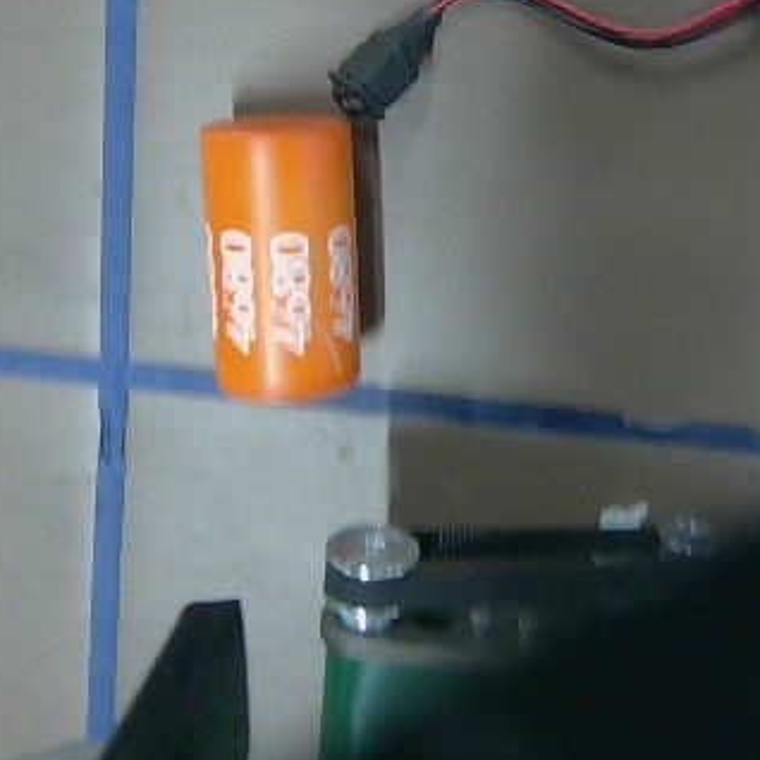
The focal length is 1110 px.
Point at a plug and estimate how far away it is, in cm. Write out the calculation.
Position in the image: (381, 68)
Opposite edges: (342, 108), (435, 15)
Size in pixels = √((435 - 342)² + (108 - 15)²) = 132 px
Physical size ≈ 4.2 cm
Distance from the camera = focal length · physical size / size in pixels = 1110 · 4.2 / 132 = 35.3 cm
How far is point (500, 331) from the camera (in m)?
0.379
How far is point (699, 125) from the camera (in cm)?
36.5
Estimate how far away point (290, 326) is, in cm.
33.5
